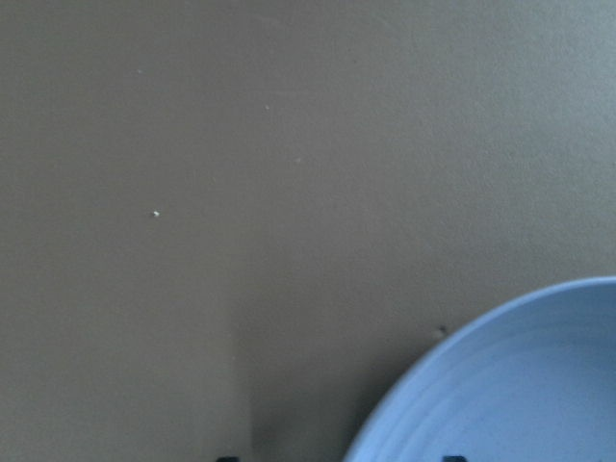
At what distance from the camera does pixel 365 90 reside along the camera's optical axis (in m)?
0.172

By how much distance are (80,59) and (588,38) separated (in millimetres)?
203

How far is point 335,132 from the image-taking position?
0.170 m

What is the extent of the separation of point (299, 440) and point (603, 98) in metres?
0.187

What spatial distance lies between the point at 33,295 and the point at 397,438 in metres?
0.136

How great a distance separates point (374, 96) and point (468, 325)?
0.097 m

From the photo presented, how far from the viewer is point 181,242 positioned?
159 mm

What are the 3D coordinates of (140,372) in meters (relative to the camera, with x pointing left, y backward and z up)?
(0.059, -0.156, -0.048)

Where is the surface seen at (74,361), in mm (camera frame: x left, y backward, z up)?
(80, -152, -43)

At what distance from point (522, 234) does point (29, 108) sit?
18.9cm

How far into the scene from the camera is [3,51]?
151 mm

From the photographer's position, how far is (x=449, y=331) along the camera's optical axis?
0.575ft

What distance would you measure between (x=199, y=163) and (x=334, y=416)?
0.346ft

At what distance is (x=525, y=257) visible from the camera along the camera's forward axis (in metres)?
0.182

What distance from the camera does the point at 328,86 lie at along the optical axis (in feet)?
0.556

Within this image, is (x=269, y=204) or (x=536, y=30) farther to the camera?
(x=536, y=30)

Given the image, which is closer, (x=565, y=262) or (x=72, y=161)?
(x=72, y=161)

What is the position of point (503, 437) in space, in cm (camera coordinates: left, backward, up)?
(-7.6, -17.4, -7.9)

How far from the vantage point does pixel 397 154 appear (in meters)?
0.174

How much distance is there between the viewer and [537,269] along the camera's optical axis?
0.183 metres

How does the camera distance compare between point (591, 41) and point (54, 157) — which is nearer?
point (54, 157)
